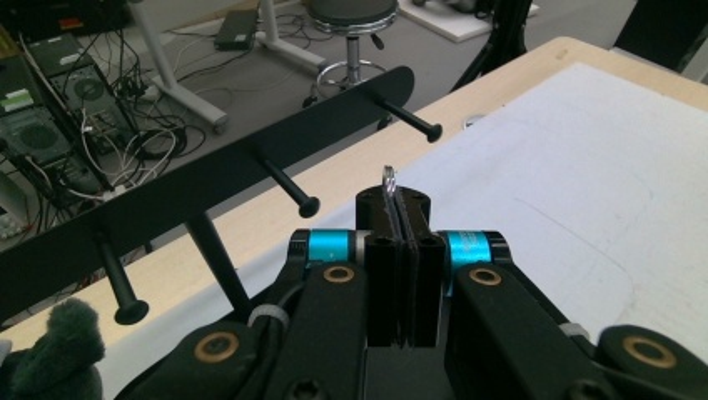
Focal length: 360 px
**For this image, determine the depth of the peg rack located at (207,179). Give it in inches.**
5.7 in

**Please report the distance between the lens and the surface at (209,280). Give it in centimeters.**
34.2 cm

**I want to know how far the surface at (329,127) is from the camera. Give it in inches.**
6.8 in

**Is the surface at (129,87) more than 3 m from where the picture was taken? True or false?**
false

